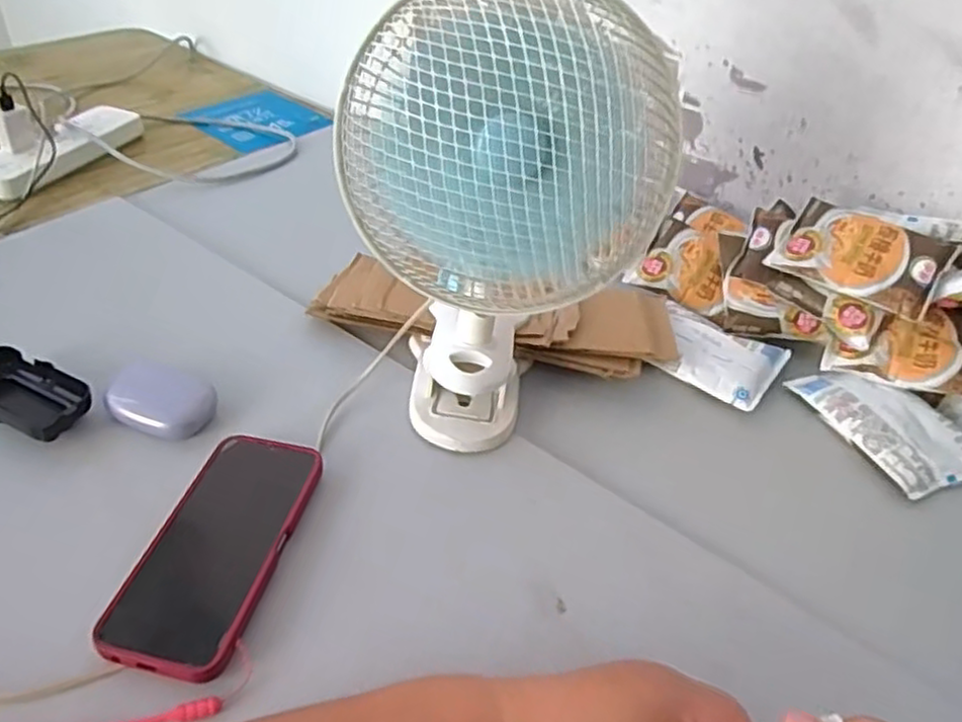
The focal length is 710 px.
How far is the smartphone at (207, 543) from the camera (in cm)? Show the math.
Edges: (263, 438), (146, 671)
Real size across the line of sight ≈ 16.6 cm
Size in the image = √((263 − 146)² + (671 − 438)²) = 261 px
Depth = focal length × real size / size in the image = 710 × 16.6 / 261 = 45.2 cm
